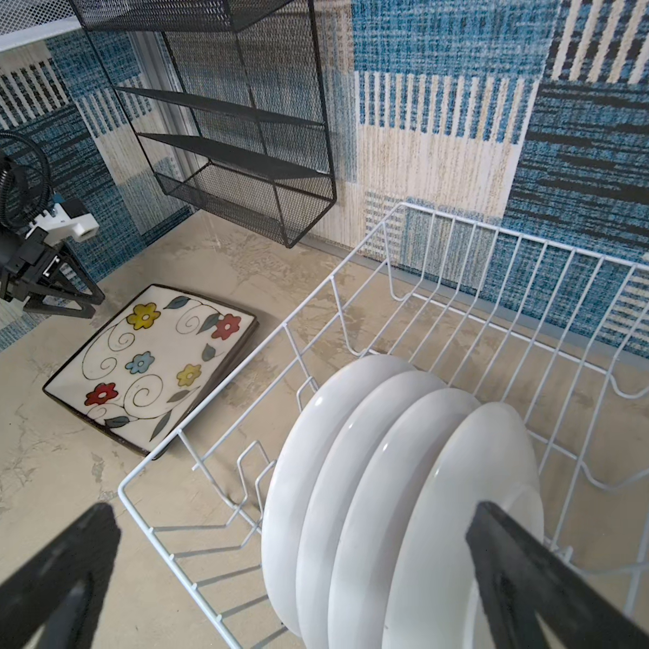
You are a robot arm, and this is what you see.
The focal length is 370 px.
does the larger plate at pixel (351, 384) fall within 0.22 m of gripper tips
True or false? True
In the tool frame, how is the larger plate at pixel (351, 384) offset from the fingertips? Right by 0.040 m, down by 0.054 m, forward by 0.132 m
